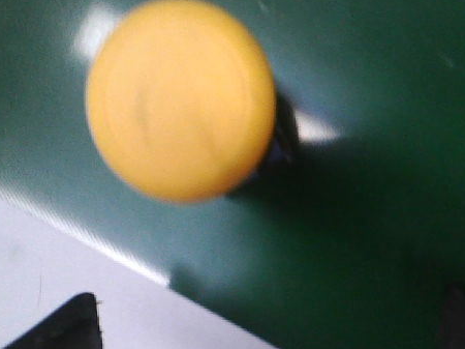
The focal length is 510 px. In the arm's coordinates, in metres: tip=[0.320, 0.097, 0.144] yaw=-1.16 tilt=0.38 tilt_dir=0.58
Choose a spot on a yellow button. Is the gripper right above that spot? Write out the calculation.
Yellow button: pixel (182, 89)
Where the gripper would land: (290, 282)
Gap right in the image ≈ -0.016 m
Gap up in the image ≈ 0.051 m
Image right, in the arm's axes = (cos(yaw), sin(yaw)) = (cos(-1.16), sin(-1.16)) = (0.399, -0.917)
Image up, in the arm's axes = (-sin(yaw), cos(yaw)) = (0.917, 0.399)
Move = gap right * image right + gap up * image up = -0.016 * (0.399, -0.917) + 0.051 * (0.917, 0.399) = (0.040, 0.035) m
New position = tip + move = (0.320, 0.097) + (0.040, 0.035) = (0.360, 0.132) m
Length of the move = sqrt(0.040^2 + 0.035^2) = 0.053 m
Lined up (within 0.02 m)? 0.053 >= 0.02, so no
